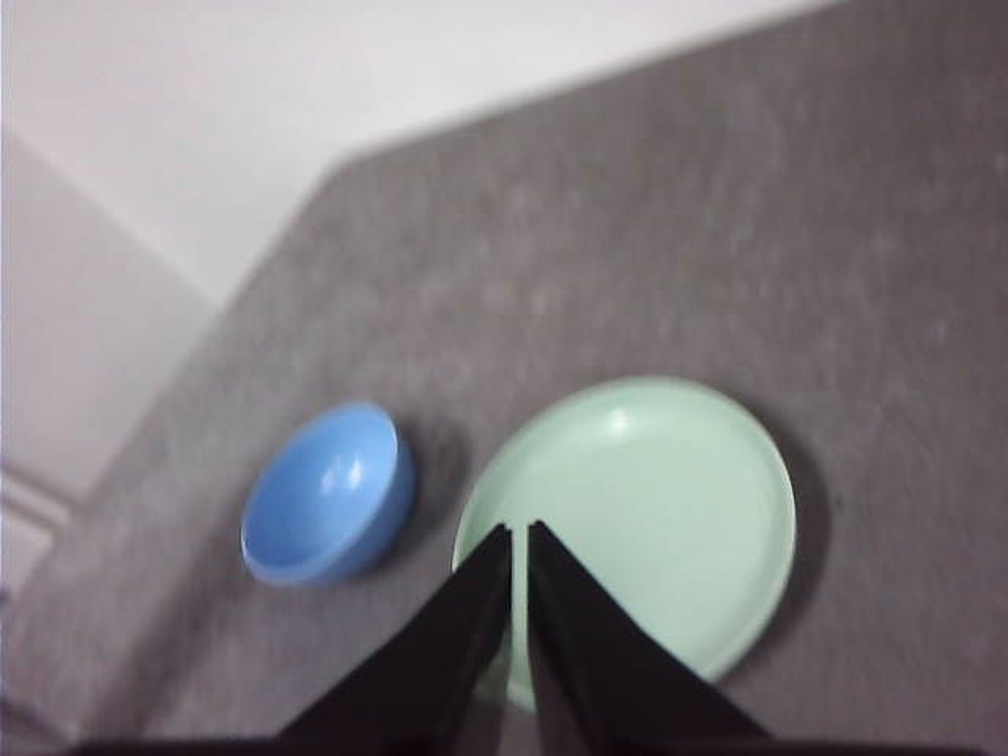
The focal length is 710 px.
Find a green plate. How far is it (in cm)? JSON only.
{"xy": [659, 481], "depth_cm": 42.1}
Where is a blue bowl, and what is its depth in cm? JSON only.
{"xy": [326, 507], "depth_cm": 54.4}
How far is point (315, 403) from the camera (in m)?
0.666
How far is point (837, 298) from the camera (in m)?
0.439
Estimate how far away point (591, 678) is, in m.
0.075
